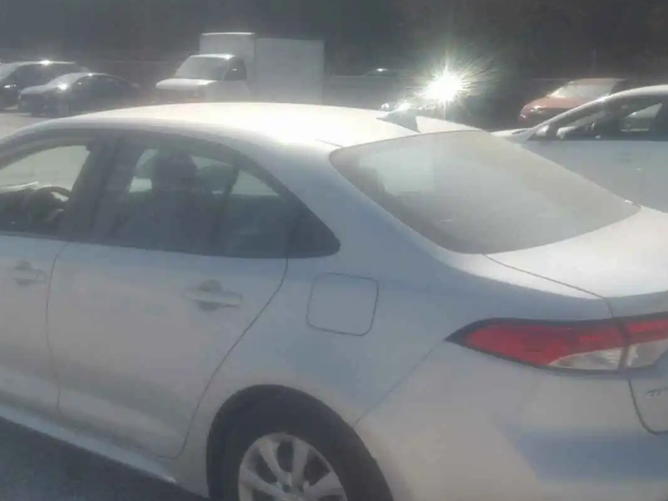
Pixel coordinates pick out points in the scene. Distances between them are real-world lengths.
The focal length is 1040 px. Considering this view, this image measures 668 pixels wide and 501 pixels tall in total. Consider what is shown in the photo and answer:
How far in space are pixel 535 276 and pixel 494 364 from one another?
33cm

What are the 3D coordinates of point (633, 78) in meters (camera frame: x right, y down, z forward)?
(7.97, -4.58, 28.65)

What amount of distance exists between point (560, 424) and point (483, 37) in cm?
3511

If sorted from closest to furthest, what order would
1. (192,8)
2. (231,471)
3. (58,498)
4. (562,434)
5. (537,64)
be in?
(562,434) → (231,471) → (58,498) → (537,64) → (192,8)

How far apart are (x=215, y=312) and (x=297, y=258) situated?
1.21 ft

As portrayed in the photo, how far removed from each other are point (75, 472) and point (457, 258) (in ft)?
7.32

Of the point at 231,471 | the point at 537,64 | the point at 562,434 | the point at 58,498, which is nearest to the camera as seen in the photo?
the point at 562,434

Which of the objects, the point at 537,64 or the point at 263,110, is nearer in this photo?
the point at 263,110

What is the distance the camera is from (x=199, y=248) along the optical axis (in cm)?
387

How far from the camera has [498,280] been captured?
10.7ft

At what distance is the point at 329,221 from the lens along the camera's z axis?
11.7 feet

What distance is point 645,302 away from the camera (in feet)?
10.6

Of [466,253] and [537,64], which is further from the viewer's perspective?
[537,64]

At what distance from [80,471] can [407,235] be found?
2104 mm

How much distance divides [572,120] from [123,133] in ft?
19.2

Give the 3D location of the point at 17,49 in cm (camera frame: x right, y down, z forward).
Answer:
(-1749, -1107, 5750)

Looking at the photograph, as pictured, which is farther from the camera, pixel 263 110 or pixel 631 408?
pixel 263 110

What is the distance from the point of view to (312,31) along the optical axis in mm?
49533

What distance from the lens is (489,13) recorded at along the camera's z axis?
3643 cm

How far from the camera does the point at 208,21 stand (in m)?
51.9

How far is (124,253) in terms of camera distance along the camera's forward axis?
4.04m

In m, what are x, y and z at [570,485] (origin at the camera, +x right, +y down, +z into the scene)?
(0.70, 0.69, 3.09)

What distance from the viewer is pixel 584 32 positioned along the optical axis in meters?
35.7
